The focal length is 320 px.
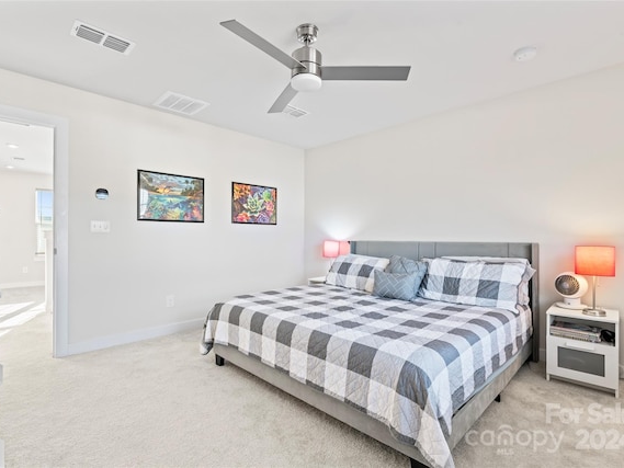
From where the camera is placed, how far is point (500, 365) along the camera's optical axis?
223 cm

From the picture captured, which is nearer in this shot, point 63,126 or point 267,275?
point 63,126

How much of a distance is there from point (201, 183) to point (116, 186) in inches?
37.7

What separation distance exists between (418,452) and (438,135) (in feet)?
10.8

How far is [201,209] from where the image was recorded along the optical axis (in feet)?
13.5

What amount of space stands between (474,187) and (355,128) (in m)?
1.67

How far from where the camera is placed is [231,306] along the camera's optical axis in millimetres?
2738

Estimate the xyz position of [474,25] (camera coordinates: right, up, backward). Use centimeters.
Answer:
(110, 141, -219)

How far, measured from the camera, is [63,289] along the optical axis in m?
3.07

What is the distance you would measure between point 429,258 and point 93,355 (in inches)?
144

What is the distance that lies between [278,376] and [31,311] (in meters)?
4.75

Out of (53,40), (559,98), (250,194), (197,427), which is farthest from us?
(250,194)

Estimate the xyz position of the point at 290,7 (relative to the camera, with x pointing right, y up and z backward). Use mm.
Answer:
(-138, 1420, -2008)

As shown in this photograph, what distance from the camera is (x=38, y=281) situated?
7457 millimetres

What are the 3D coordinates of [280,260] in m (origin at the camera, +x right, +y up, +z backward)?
(-0.50, -0.42, -5.07)

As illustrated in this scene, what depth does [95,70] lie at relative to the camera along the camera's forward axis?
2.80 metres

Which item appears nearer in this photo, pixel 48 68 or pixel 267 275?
pixel 48 68

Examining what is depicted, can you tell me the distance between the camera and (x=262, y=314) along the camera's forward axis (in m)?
2.48

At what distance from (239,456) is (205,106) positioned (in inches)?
129

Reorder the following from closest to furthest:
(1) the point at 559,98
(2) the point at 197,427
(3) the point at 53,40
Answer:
(2) the point at 197,427 < (3) the point at 53,40 < (1) the point at 559,98

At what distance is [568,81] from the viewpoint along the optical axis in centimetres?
293

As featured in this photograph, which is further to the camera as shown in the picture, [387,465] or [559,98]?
[559,98]

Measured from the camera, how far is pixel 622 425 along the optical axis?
204 cm
